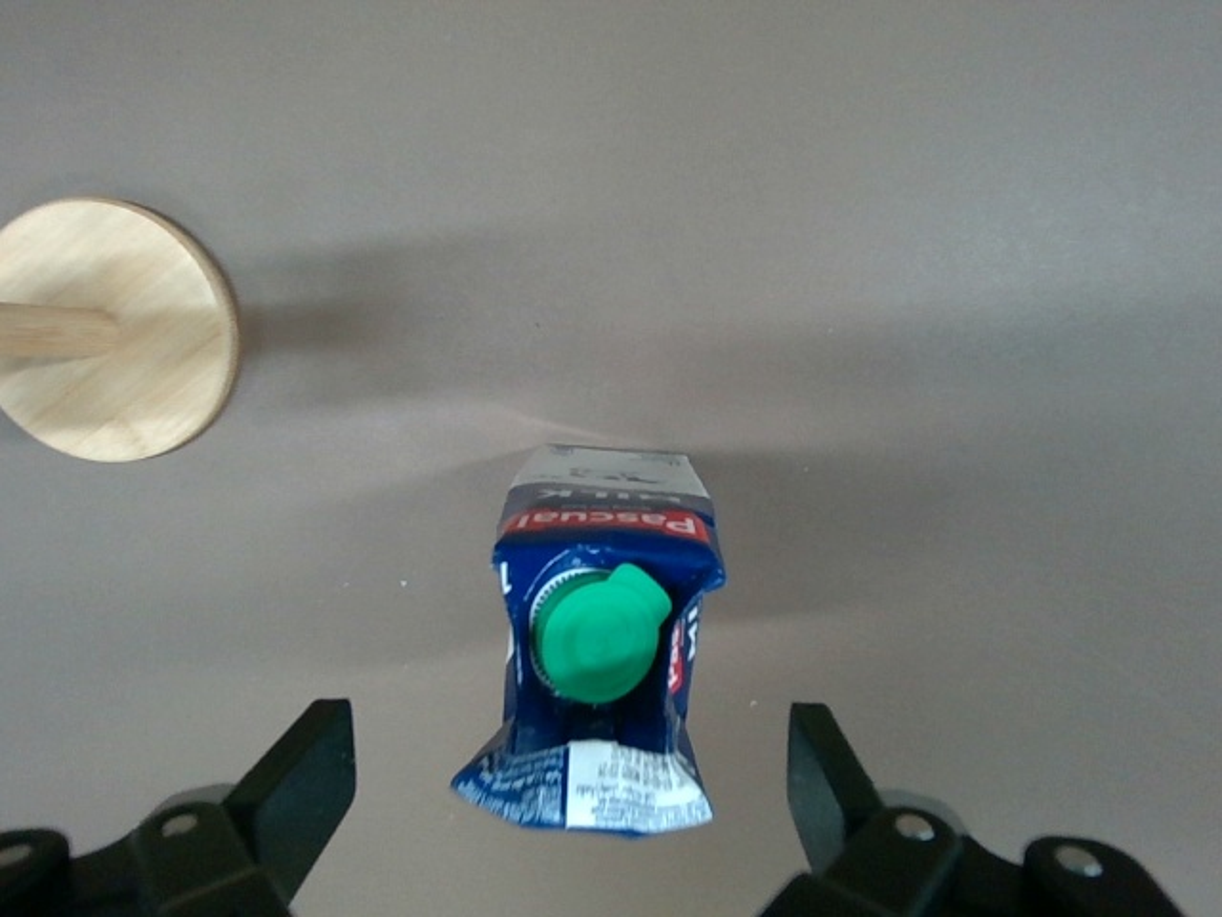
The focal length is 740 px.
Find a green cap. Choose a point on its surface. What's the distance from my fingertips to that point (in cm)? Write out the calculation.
Where the fingertips would meet: at (570, 746), depth: about 16.4 cm
Green cap: at (596, 625), depth: about 18.1 cm
Forward = object depth - fingertip depth = 18.1 - 16.4 = 1.7 cm
Right of the fingertips: about 0.5 cm
Down from the fingertips: about -2.4 cm
Distance = sqrt(forward^2 + right^2 + down^2) = sqrt(1.7^2 + 0.5^2 + (-2.4)^2) = 3.0 cm
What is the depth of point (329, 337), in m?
0.363
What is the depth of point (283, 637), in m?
0.389
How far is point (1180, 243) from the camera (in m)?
0.359
